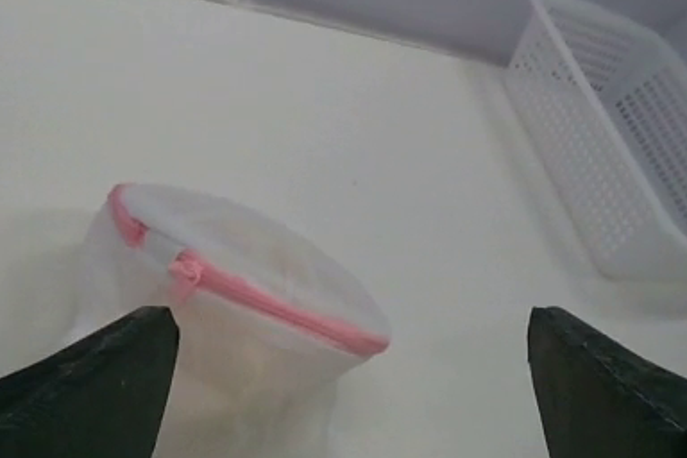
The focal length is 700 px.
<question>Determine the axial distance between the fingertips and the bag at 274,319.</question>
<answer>83 mm</answer>
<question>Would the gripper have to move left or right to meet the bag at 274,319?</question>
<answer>left</answer>
